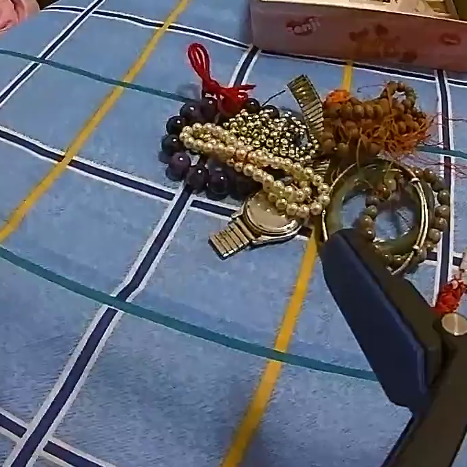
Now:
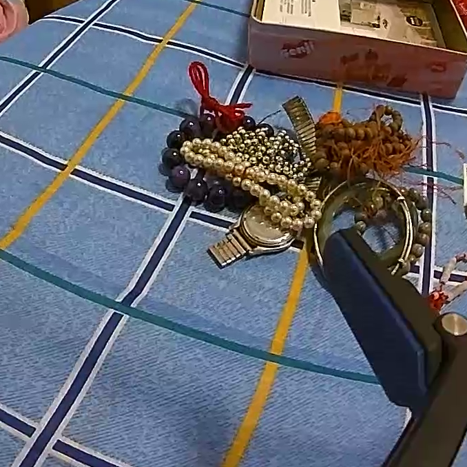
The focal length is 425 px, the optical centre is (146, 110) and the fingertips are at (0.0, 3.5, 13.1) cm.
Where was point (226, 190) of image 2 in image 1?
[228, 176]
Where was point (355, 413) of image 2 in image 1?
[365, 416]
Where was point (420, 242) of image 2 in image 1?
[438, 227]
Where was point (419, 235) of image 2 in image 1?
[435, 219]
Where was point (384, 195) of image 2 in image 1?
[397, 177]
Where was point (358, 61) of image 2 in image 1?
[368, 37]
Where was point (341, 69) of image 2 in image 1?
[350, 46]
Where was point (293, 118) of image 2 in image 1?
[299, 98]
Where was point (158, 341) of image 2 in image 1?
[154, 338]
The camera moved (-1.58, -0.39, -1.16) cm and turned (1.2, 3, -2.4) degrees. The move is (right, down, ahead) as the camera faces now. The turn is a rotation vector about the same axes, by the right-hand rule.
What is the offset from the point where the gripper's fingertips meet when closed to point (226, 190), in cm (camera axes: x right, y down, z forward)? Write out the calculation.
Same point in image 1: (228, 176)
Lens distortion: small
Without the rotation = (228, 176) rotated by (-1.2, -3, 2.4) degrees = (202, 187)
Shift in x = 202 − 226 = -24 px
Pixels from centre = 202 − 146 = 56 px
Depth = (focal length × move right − pixels from centre × move ahead) ÷ shift = (425 × (-1.58) − 56 × (-1.16)) ÷ (-24) = (-671.5 − (-64.96)) ÷ (-24) = -606.54 ÷ (-24) = 25.3 cm
Right of the camera ≈ 4.9 cm
Down from the camera ≈ 4.9 cm
From the fingertips = (right, down, depth) − fingertips = (4.9, 4.9, 25.3) − (0.0, 3.5, 13.1) = (4.9, 1.4, 12.2) cm
Between the fingers? no
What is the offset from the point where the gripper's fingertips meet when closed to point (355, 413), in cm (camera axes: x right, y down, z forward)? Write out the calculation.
Same point in image 1: (365, 416)
Lens distortion: too large to triangulate
Depth by eye ≈ 14.1 cm
Right of the camera ≈ 9.7 cm
Down from the camera ≈ 14.1 cm
From the fingertips = (right, down, depth) − fingertips = (9.7, 14.1, 14.1) − (0.0, 3.5, 13.1) = (9.7, 10.6, 1.0) cm
Between the fingers? no
